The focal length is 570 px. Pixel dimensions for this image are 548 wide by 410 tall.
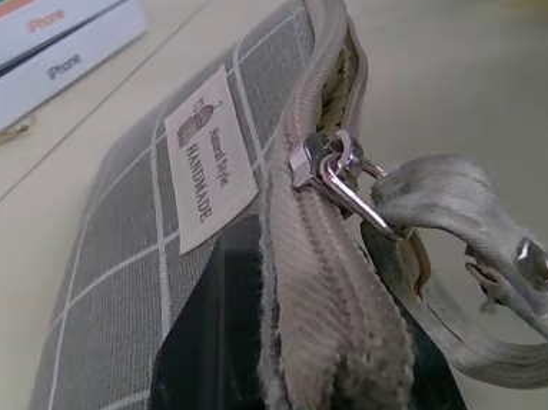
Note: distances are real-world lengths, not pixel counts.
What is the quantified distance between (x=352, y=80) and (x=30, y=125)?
27.7cm

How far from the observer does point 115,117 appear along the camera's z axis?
0.315 meters

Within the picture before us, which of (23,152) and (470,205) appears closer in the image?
(470,205)

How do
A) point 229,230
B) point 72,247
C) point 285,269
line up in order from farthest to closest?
1. point 72,247
2. point 229,230
3. point 285,269

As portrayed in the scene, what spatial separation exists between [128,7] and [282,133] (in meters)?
0.380

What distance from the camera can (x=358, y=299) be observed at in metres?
0.061

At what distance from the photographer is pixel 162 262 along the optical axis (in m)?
0.127

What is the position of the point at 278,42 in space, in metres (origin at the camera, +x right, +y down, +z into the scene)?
(0.001, -0.042, 0.145)

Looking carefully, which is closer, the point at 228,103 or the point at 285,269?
the point at 285,269

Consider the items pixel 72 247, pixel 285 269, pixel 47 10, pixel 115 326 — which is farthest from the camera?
pixel 47 10

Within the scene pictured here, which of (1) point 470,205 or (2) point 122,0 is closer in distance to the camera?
(1) point 470,205

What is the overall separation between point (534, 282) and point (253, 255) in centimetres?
3.5

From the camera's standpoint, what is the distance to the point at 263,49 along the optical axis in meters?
0.149

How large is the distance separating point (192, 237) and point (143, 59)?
29.6 cm

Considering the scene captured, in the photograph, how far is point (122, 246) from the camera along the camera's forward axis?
0.469 feet

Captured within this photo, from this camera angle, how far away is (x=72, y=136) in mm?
309

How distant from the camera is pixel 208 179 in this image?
0.434 feet

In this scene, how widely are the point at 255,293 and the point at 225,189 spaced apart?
57 mm

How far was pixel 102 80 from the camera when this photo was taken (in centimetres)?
37.3

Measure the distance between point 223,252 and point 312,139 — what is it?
20 mm

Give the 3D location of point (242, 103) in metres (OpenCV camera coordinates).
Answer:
(-0.008, -0.025, 0.141)

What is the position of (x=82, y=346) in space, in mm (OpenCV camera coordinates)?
(-44, 33, 128)

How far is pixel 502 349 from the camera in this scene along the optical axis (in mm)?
95
